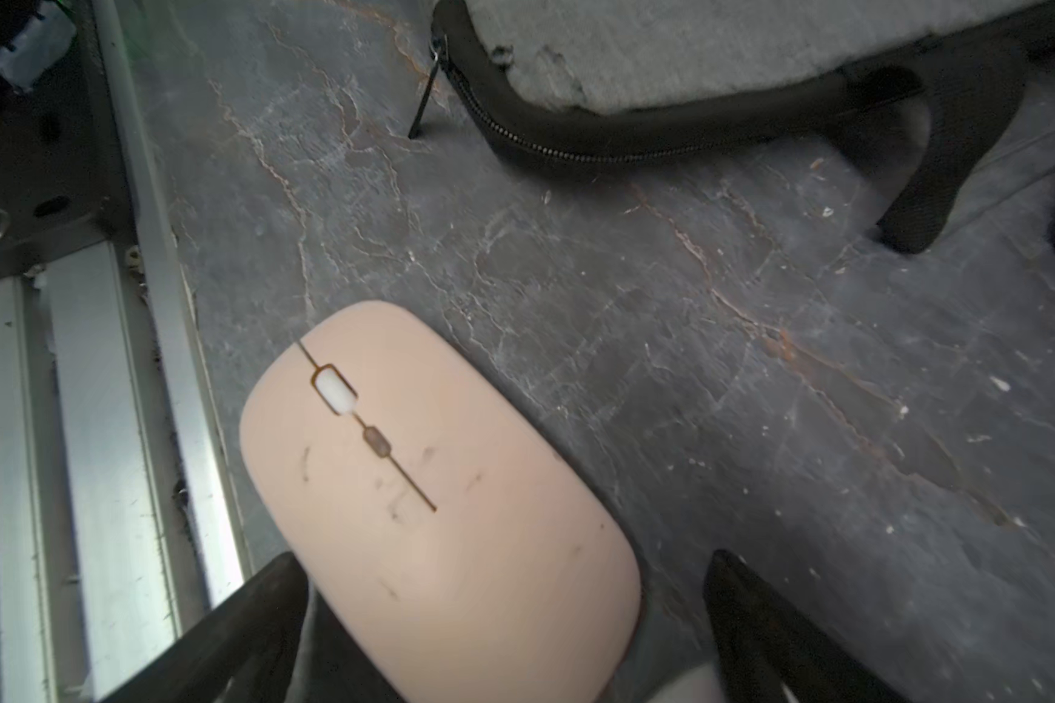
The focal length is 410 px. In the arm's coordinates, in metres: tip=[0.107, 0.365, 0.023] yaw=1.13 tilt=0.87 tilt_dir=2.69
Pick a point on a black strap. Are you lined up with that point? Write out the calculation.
Black strap: at (972, 79)
Where the gripper would land, going straight down: (511, 590)
Error right in the image ≈ 0.131 m
Error up in the image ≈ 0.125 m
Image right, in the arm's axes = (cos(yaw), sin(yaw)) = (cos(1.13), sin(1.13)) = (0.427, 0.904)
Image up, in the arm's axes = (-sin(yaw), cos(yaw)) = (-0.904, 0.427)
Move = error right · image right + error up · image up = 0.131 · (0.427, 0.904) + 0.125 · (-0.904, 0.427) = (-0.057, 0.172) m
New position = tip + move = (0.107, 0.365) + (-0.057, 0.172) = (0.050, 0.537) m
Length of the move = √((-0.057)² + 0.172²) = 0.181 m
Lined up (within 0.02 m)? 0.181 ≥ 0.02, so no
